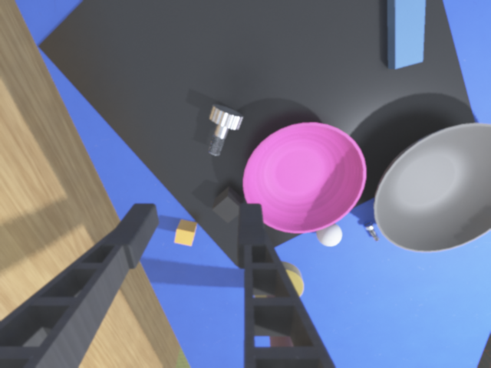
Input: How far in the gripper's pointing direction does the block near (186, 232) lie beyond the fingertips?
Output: approximately 203 mm
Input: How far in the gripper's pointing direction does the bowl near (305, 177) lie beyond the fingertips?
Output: approximately 224 mm
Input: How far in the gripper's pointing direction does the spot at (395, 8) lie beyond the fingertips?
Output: approximately 214 mm
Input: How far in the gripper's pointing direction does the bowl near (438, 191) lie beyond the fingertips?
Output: approximately 223 mm
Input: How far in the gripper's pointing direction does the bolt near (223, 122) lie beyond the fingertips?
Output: approximately 193 mm
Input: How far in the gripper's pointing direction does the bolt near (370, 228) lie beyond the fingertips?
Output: approximately 214 mm
